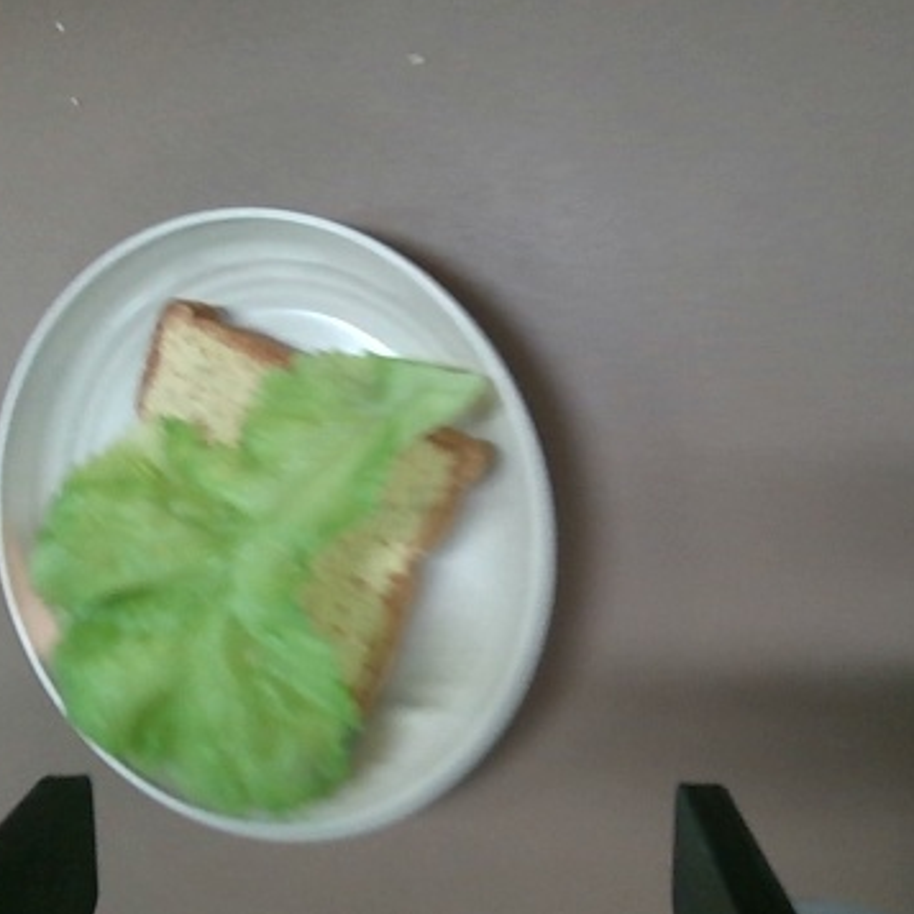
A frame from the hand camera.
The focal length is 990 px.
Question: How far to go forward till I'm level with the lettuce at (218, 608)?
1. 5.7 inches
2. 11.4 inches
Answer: 1

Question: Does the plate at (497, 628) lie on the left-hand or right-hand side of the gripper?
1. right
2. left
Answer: 1

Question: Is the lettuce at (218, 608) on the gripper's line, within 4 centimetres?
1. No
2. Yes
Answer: 1

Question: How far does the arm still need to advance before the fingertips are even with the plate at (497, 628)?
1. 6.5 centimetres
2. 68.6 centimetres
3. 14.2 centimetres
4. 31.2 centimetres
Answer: 3

